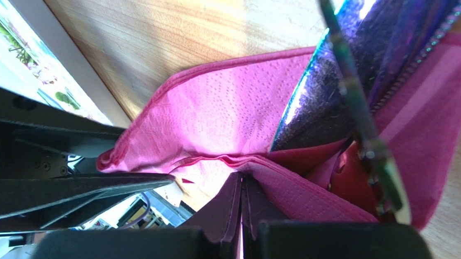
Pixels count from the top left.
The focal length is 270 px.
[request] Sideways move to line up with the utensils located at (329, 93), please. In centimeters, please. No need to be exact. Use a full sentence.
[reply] The arm's lateral step to align the jaws with the utensils located at (329, 93) is 2 cm to the right.
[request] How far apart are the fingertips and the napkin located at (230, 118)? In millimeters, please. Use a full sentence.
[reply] Distance from the claw tips to the napkin located at (230, 118) is estimated at 50 mm.
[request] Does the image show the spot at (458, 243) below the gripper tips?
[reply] Yes.
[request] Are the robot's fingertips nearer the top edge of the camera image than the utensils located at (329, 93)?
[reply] No.
